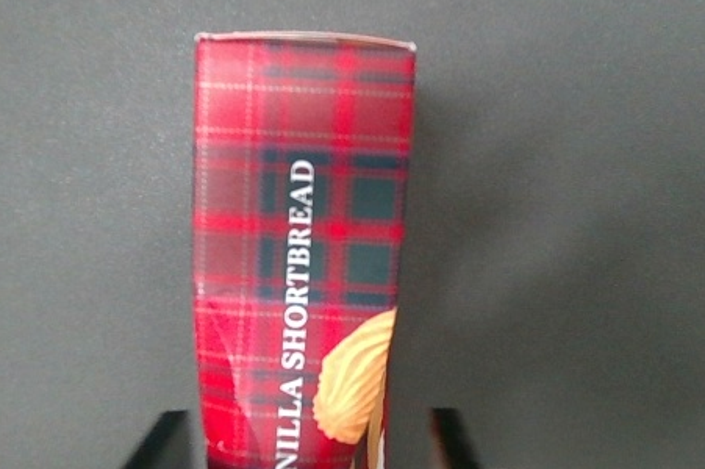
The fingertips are 2.2 in off the work surface.
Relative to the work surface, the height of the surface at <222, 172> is 4.1 in.
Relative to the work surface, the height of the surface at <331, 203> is 4.1 in.
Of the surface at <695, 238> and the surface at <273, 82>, the surface at <273, 82> is higher.
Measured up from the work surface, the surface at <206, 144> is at 4.1 in.
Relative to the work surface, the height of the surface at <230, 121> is 4.1 in.
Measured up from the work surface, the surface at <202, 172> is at 4.1 in.
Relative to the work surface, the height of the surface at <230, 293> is 4.1 in.
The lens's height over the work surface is 8.3 in.
